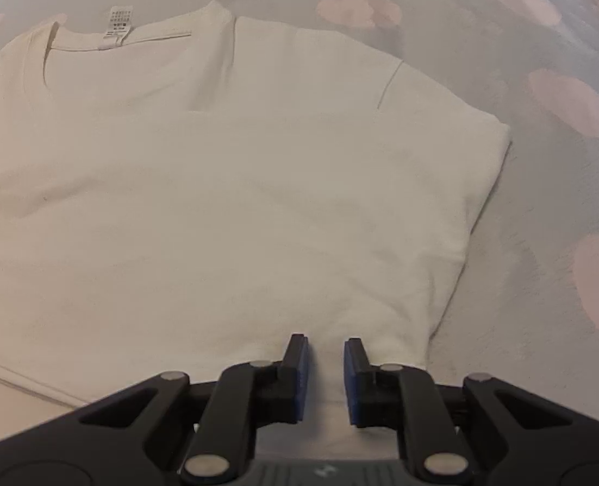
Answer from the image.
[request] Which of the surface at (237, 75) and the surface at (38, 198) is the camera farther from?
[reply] The surface at (237, 75)
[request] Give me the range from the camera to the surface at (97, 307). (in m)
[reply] ~0.178 m
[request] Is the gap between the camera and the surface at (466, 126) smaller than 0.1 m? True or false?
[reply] False
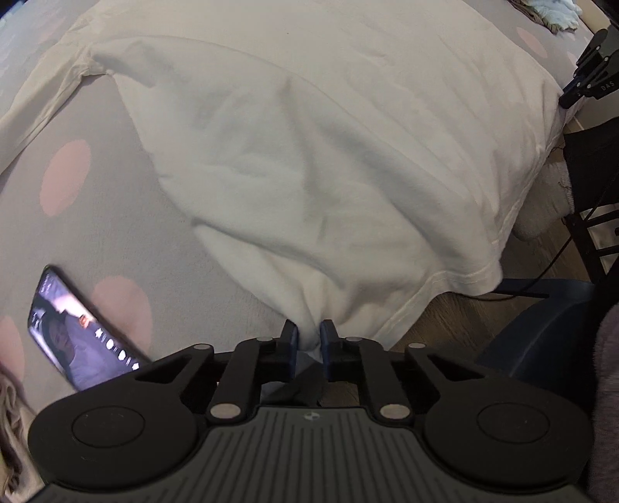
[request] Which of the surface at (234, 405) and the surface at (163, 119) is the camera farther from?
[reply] The surface at (163, 119)
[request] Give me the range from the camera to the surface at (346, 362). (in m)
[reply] ~0.097 m
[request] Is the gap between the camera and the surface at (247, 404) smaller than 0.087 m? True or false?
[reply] True
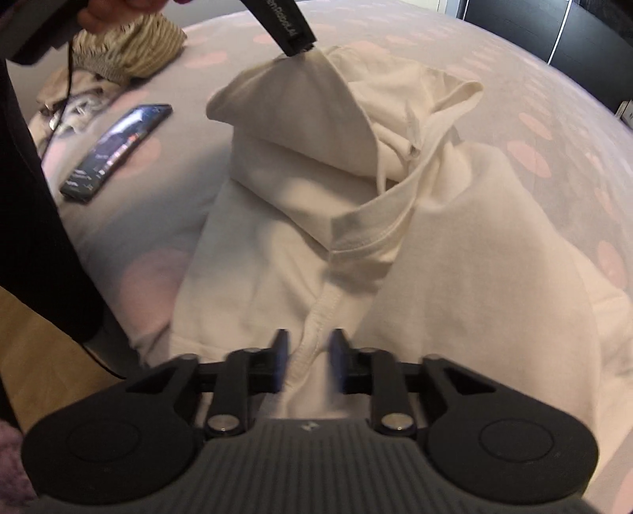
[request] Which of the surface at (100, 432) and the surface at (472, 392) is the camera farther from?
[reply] The surface at (472, 392)
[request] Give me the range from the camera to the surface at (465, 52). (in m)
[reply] ~0.543 m
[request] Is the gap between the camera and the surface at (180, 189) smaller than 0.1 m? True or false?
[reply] False
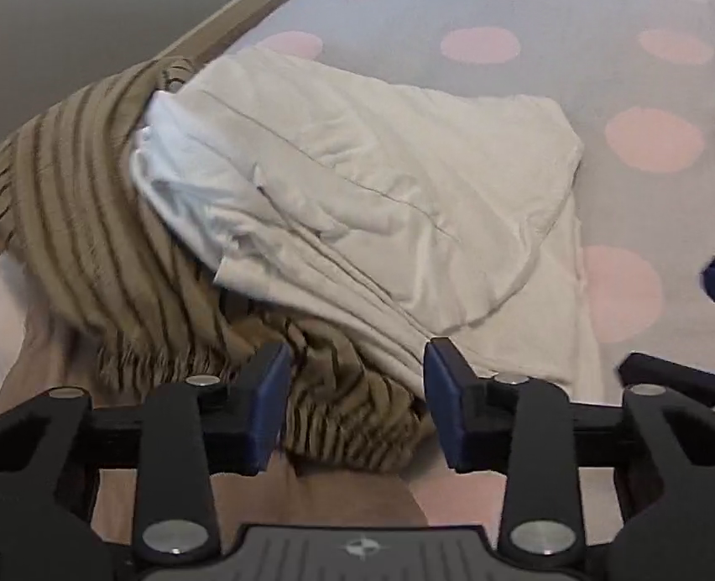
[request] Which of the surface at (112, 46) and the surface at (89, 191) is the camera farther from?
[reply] The surface at (112, 46)
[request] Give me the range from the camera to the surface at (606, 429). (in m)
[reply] ~0.089 m
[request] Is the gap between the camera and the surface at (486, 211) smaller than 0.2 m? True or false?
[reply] False
